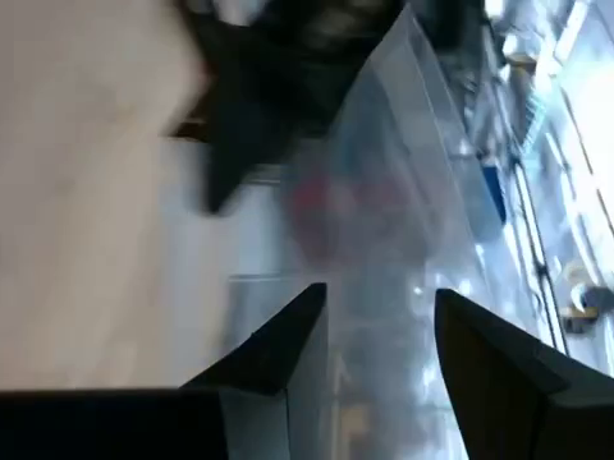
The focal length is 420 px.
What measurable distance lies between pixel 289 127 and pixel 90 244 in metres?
0.209

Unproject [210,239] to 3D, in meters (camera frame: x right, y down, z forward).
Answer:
(-0.120, 0.012, 0.531)

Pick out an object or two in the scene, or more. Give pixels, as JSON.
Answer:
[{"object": "bag", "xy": [379, 192]}]

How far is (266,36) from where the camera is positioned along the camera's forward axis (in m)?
0.192

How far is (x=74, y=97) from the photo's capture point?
0.311m

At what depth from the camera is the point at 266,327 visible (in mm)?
78

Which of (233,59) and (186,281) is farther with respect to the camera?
(186,281)

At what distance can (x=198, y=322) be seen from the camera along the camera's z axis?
1.638 feet

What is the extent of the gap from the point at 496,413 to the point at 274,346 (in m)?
0.040

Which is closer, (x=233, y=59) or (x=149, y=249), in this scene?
(x=233, y=59)

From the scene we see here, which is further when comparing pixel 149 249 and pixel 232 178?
pixel 149 249

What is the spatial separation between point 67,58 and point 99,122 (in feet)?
0.159

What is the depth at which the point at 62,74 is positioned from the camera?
0.300 m

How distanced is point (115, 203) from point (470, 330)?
33.8cm

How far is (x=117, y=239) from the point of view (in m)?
0.357

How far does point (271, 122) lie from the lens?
196 mm

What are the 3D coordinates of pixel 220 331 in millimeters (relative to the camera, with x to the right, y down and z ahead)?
(-113, 135, 561)

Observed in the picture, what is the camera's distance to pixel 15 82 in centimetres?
26.5
